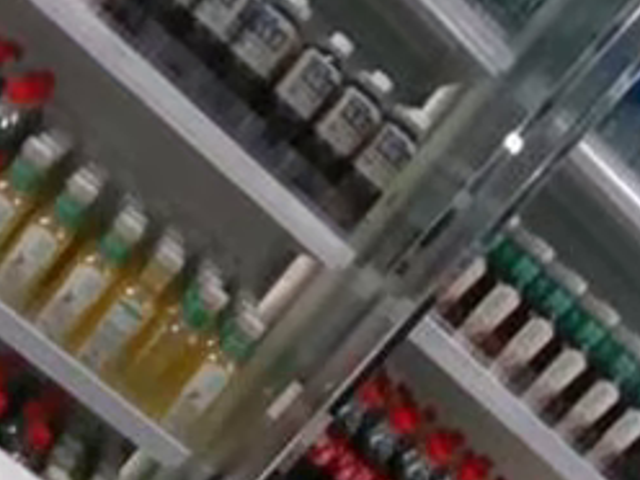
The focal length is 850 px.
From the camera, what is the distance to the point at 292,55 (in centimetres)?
119.0

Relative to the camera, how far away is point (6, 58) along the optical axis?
121.7 cm

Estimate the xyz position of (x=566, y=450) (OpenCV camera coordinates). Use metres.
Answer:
(0.361, 0.313, 1.281)

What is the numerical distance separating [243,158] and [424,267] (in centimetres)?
27.0

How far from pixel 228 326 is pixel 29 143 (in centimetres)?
36.1

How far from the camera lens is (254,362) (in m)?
1.17

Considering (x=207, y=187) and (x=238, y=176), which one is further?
(x=207, y=187)

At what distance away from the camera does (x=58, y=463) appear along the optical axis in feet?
3.84

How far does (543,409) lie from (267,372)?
0.46 m

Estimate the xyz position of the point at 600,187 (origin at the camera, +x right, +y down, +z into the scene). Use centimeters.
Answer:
(40.8, -7.3, 133.1)

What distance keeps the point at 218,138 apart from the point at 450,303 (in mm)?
419

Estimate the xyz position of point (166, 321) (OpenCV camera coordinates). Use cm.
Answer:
(-21.3, 11.2, 115.4)

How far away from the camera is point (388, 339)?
1.08 meters

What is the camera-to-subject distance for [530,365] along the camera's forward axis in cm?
131.9

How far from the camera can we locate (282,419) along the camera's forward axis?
3.503 feet

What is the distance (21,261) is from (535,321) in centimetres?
73.8

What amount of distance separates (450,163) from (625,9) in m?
0.27

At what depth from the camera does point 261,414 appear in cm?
109.0

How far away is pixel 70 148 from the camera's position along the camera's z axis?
1.22 metres

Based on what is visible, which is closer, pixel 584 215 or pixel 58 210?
pixel 58 210

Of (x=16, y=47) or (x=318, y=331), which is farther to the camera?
(x=16, y=47)
